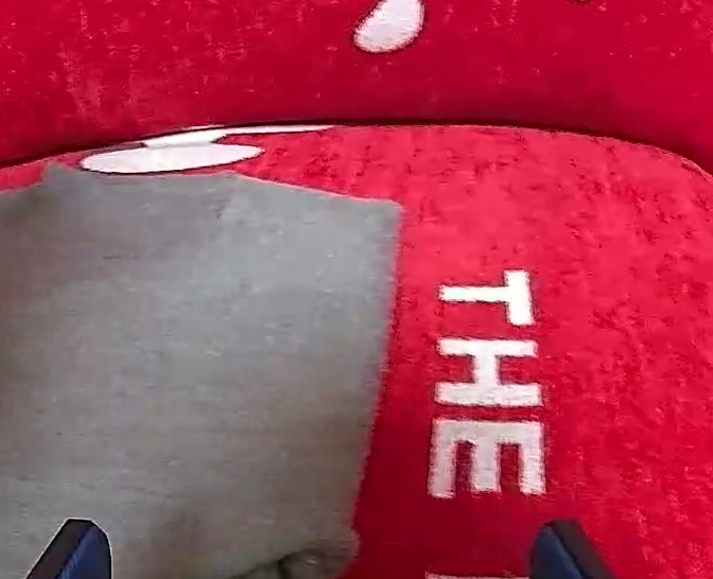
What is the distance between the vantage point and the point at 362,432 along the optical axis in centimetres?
17.8

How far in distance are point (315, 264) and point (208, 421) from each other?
76mm

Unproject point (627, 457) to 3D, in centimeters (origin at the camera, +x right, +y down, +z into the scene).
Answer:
(8.3, 4.9, 18.2)

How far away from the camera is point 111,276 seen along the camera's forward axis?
24.6 cm

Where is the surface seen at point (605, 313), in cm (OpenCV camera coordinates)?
(9.3, 0.7, 23.2)

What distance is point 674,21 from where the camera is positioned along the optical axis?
29.0 centimetres

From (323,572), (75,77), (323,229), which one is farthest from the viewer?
(75,77)

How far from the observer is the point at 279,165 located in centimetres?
32.2

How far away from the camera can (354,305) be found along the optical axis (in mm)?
222

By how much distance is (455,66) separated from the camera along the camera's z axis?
31.0 centimetres

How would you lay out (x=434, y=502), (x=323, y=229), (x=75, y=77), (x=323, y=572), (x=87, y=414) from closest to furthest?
(x=323, y=572), (x=434, y=502), (x=87, y=414), (x=323, y=229), (x=75, y=77)

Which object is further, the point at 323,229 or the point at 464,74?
the point at 464,74

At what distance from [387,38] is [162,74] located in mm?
115

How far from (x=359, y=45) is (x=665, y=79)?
0.165 m

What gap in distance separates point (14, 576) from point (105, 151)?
260 millimetres

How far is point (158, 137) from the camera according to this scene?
35.7 centimetres

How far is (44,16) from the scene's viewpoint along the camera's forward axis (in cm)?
28.5

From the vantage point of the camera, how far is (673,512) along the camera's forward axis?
0.167 meters

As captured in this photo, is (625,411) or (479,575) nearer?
(479,575)

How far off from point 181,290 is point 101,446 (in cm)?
7.2

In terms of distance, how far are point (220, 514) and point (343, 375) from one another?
0.188ft

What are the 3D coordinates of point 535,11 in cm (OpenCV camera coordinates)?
(8.6, -13.4, 28.5)

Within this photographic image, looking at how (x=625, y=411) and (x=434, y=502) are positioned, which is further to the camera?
(x=625, y=411)
